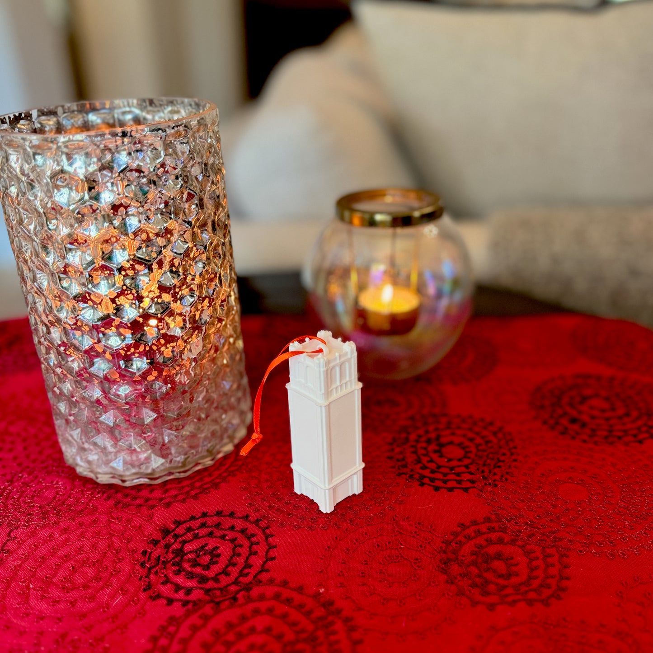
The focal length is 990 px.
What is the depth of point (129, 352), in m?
0.474
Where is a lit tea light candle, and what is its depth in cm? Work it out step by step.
Location: (388, 309)
Opposite edges: (357, 311), (418, 308)
Size in pixels = sqrt((418 - 357)**2 + (311 - 308)**2) = 61 px
Physical size ~ 3.6 cm
Depth = focal length * physical size / size in pixels = 990 * 3.6 / 61 = 58.4 cm
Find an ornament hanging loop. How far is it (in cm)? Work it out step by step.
Location: (260, 390)
Opposite edges: (240, 454), (304, 335)
Size in pixels = sqrt((304 - 240)**2 + (454 - 335)**2) = 135 px
Physical size ~ 6.5 cm
Depth = focal length * physical size / size in pixels = 990 * 6.5 / 135 = 47.7 cm
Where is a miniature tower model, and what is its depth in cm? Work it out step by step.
Location: (325, 421)
Opposite edges: (322, 331), (329, 511)
Size in pixels = sqrt((329 - 322)**2 + (511 - 331)**2) = 180 px
Physical size ~ 8.5 cm
Depth = focal length * physical size / size in pixels = 990 * 8.5 / 180 = 46.8 cm
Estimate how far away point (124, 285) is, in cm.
46.2
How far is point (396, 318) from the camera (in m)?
0.569
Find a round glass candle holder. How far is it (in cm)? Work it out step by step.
Location: (392, 280)
Opposite edges: (374, 190), (411, 375)
Size in pixels = sqrt((411 - 374)**2 + (375 - 190)**2) = 189 px
Physical size ~ 11.3 cm
Depth = focal length * physical size / size in pixels = 990 * 11.3 / 189 = 59.2 cm
